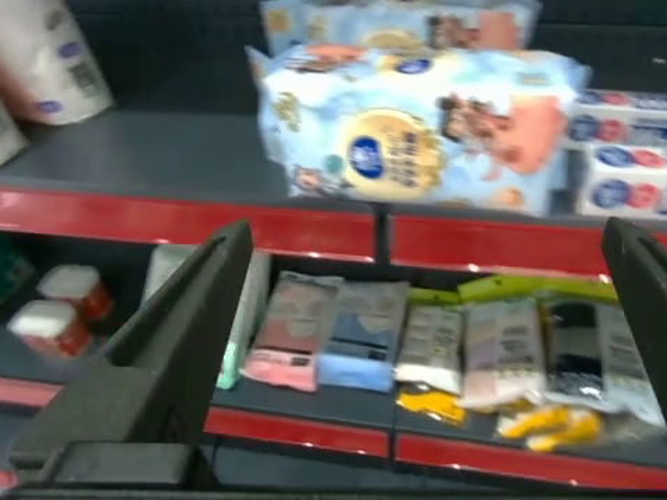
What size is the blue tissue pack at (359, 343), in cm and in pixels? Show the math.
True size ≈ 17.9 cm
Endpoints: (352, 386), (370, 282)
Size in the image = √((370 − 352)² + (386 − 282)²) = 106 px
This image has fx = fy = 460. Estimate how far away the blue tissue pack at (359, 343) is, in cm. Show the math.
Distance from the camera = focal length × true size ÷ size in the image = 460 × 17.9 ÷ 106 = 77.7 cm
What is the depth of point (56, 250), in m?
0.94
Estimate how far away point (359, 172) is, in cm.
34.5
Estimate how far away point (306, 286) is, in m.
0.81
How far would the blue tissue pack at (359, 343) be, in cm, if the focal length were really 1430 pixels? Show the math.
Distance from the camera = focal length × true size ÷ size in the image = 1430 × 17.9 ÷ 106 = 241.5 cm
